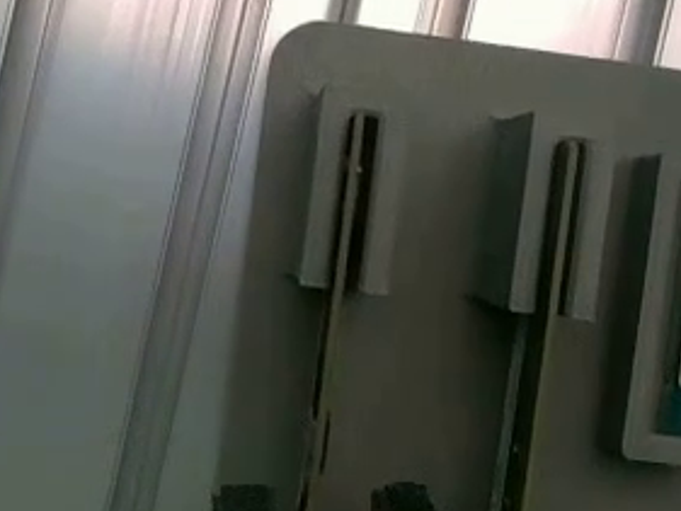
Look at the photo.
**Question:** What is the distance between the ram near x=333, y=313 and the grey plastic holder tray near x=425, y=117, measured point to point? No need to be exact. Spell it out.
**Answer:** five centimetres

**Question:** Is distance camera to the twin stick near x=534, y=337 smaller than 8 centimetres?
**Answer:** no

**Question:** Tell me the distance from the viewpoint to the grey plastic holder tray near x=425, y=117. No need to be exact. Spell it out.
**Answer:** nineteen centimetres

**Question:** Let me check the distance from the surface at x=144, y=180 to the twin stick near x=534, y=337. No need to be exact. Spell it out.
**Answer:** eight centimetres

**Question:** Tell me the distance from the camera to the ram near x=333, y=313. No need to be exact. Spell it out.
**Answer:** sixteen centimetres

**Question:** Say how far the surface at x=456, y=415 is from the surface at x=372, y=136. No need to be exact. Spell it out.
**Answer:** six centimetres

